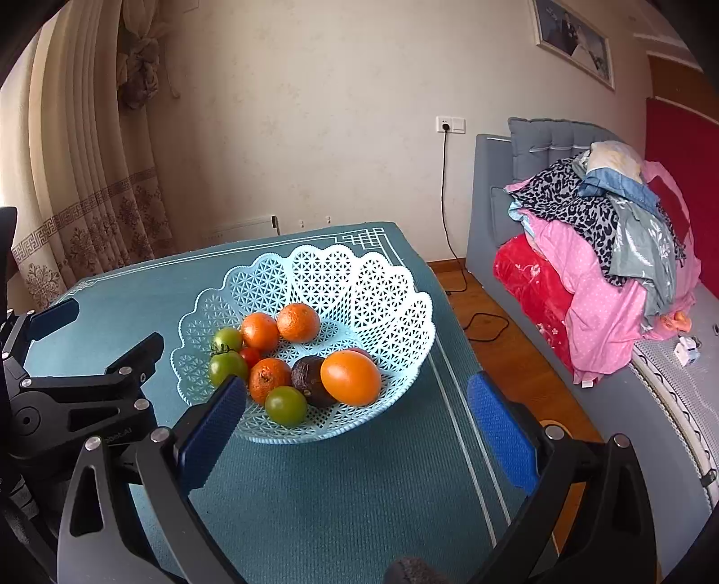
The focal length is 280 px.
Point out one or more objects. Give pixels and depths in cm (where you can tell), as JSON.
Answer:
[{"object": "cable", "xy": [442, 188]}, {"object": "pale blue lattice basket", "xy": [360, 279], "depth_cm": 28.8}, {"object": "dark avocado", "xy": [310, 378], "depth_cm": 19.4}, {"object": "small red tomato", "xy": [250, 356], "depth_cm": 22.2}]

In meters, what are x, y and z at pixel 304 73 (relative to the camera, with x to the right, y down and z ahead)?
(-0.244, -1.056, 0.972)

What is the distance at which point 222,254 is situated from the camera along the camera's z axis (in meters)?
0.448

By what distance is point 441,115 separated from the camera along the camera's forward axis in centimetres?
119.2

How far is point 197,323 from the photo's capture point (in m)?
0.229

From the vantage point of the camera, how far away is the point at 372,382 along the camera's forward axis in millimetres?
178

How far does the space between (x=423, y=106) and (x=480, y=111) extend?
0.362 meters

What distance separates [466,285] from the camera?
5.258 feet

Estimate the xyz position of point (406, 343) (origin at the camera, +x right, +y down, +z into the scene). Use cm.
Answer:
(4.1, 3.8, 22.2)

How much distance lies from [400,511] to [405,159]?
1471 mm

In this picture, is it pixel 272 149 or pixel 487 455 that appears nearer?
pixel 487 455

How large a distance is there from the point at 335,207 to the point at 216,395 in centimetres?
140.5

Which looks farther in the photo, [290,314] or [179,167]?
[179,167]

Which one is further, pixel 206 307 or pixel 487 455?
pixel 206 307

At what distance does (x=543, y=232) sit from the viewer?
3.383 ft

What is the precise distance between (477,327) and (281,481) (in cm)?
133.0

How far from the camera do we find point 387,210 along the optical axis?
1.459m

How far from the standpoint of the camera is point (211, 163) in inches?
44.29
